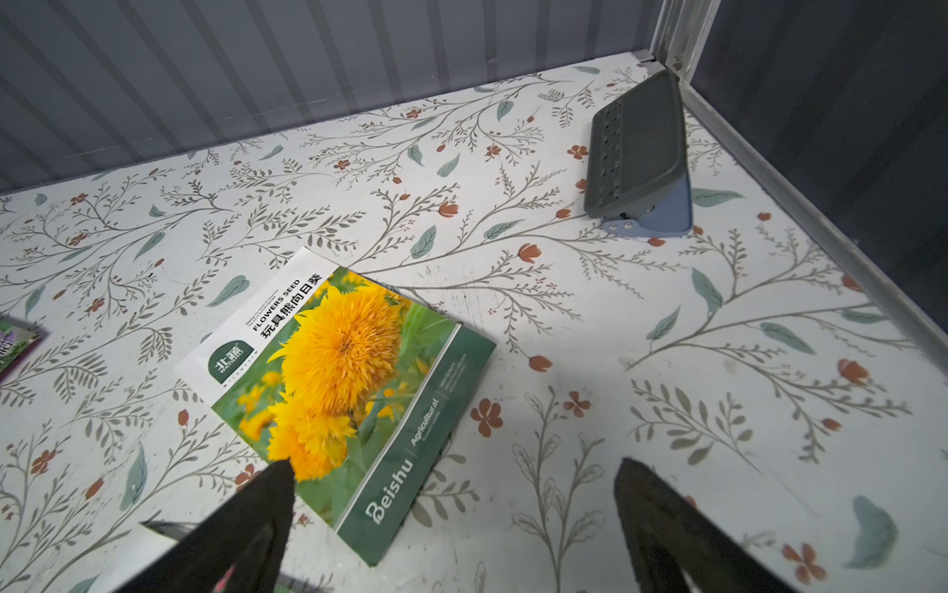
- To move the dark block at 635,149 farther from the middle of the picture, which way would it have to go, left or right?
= right
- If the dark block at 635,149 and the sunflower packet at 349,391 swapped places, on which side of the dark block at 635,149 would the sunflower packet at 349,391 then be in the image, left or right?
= right
